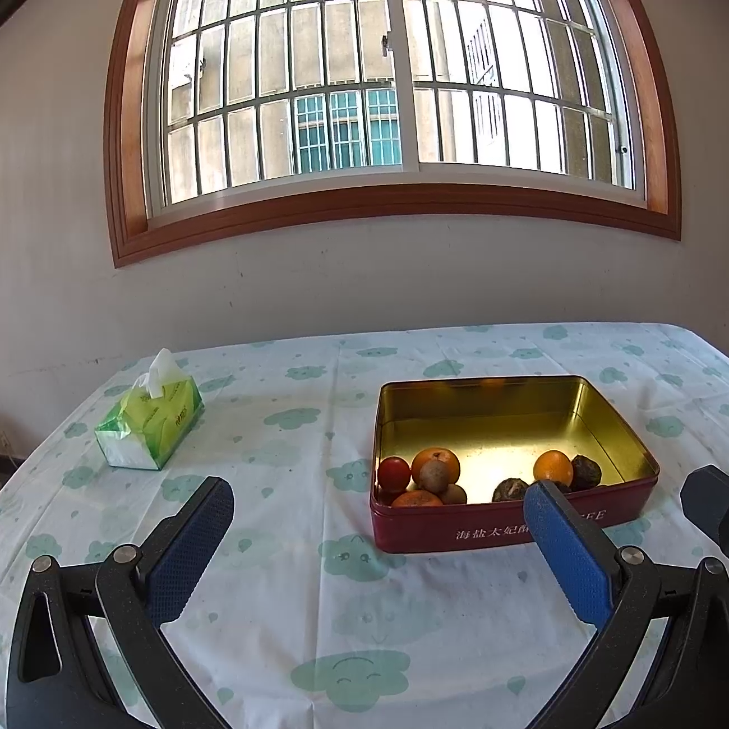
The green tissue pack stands 8.6 centimetres high.
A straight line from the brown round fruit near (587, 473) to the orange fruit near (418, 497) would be 15.6 centimetres long.
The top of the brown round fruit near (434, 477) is 4.4 centimetres above the table.
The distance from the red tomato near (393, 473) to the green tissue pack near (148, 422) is 27.7 centimetres.
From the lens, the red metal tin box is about 36.4 centimetres away.
